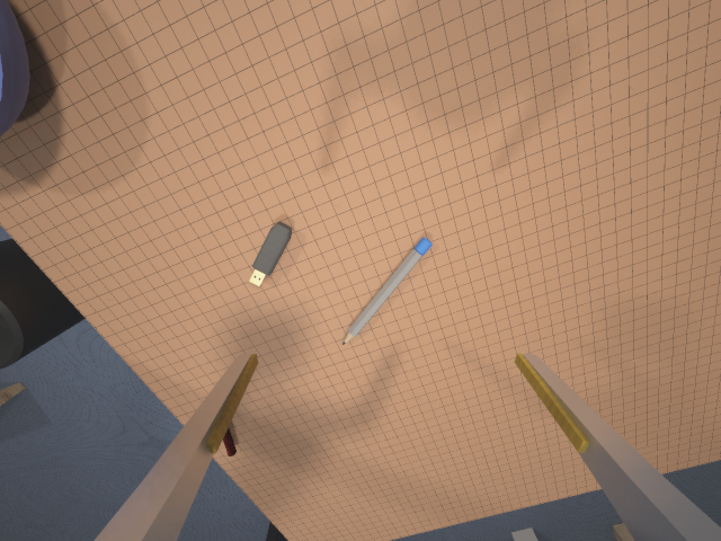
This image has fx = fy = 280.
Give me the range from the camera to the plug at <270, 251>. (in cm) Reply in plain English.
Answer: Depth: 19.6 centimetres.
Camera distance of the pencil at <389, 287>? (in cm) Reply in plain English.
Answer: The camera is 21.2 centimetres from the pencil at <389, 287>.
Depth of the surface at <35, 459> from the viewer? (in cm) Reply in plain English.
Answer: The depth is 128.9 centimetres.
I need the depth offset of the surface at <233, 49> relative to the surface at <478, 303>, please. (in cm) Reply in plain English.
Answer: Close to -6.8 centimetres.
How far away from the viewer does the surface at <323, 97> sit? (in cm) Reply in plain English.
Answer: The camera is 17.1 centimetres from the surface at <323, 97>.
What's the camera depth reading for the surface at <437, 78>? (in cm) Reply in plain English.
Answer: Maybe 16.9 centimetres.
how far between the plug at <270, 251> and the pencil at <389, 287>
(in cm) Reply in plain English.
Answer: Somewhere around 8.9 centimetres.
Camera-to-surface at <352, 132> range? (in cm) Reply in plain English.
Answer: It's about 17.9 centimetres away.
